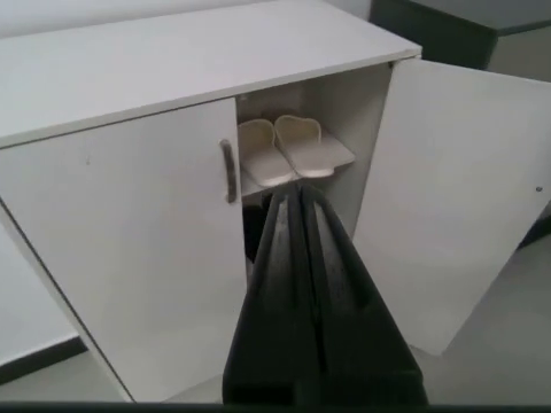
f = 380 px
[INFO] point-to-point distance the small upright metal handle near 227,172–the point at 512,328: 96.3 cm
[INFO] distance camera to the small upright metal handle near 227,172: 42.4 cm
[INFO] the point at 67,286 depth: 41.4 cm
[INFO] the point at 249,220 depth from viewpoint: 75.7 cm
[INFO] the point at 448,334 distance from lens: 73.9 cm
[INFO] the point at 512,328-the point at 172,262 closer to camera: The point at 172,262
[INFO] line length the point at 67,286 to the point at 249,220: 39.2 cm
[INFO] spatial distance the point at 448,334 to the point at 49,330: 84.5 cm
